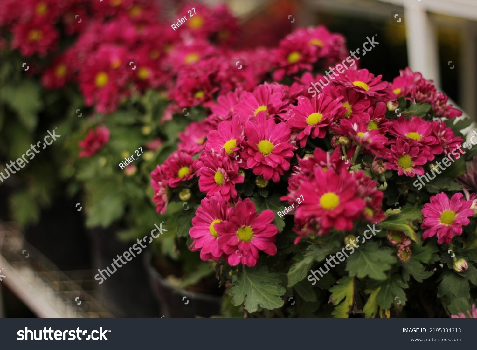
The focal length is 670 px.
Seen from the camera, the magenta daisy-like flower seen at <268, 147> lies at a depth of 19.7 in.
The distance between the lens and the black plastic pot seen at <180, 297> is 26.4 in.
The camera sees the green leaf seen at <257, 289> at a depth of 19.9 in.
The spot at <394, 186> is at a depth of 21.1 in.
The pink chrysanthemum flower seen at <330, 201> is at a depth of 17.5 in.
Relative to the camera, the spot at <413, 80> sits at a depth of 22.8 in.
